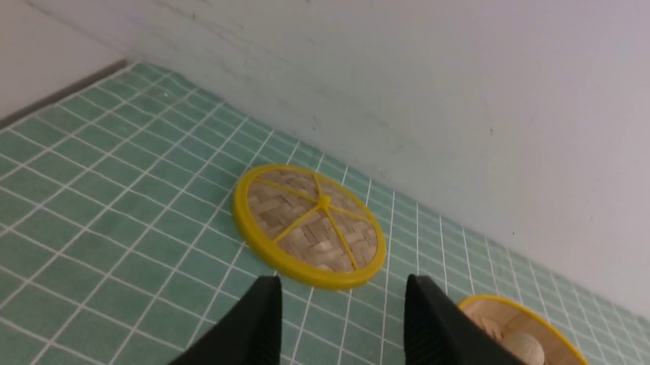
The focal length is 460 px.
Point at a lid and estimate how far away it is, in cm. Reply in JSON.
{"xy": [306, 226], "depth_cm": 55.7}
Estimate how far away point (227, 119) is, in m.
0.712
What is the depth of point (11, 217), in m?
0.402
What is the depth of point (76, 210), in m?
0.442
